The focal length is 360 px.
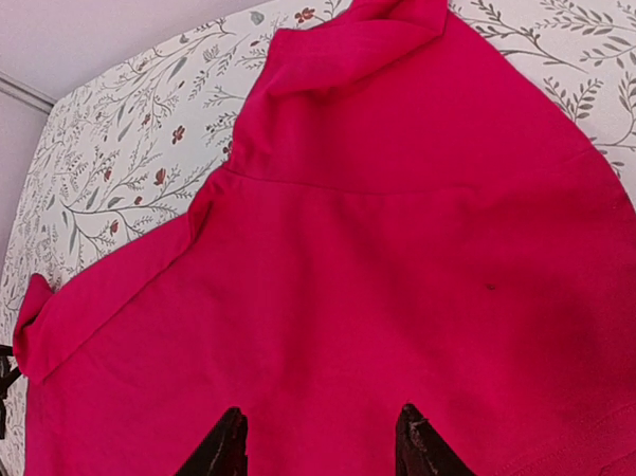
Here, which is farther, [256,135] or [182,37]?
[182,37]

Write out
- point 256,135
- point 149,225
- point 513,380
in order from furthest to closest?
point 149,225 > point 256,135 > point 513,380

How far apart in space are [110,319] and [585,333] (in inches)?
12.92

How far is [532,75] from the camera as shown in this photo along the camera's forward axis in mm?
159

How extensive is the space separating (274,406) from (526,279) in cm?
14.1

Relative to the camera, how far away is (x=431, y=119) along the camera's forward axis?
0.586ft

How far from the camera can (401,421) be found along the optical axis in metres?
0.087

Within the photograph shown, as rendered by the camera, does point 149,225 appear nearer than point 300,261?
No

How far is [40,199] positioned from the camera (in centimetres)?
44.5

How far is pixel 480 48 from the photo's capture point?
0.570 feet

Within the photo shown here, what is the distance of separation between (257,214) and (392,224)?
7.6cm

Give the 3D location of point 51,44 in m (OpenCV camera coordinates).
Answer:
(-0.403, -0.292, 0.387)

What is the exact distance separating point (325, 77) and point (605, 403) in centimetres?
21.7

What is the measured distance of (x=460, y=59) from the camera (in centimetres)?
17.9

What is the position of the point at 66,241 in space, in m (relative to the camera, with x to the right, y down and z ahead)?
(-0.297, 0.005, 0.354)

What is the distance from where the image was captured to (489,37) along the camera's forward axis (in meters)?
0.175

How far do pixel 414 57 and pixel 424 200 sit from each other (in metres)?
0.092

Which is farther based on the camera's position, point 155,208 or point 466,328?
point 155,208

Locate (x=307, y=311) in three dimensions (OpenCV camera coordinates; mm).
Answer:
(-5, 38, 185)

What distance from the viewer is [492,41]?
0.570 ft

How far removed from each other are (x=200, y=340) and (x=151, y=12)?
36.2 cm

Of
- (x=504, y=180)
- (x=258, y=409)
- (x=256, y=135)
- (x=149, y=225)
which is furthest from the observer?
(x=149, y=225)

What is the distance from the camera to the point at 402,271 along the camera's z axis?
167 millimetres
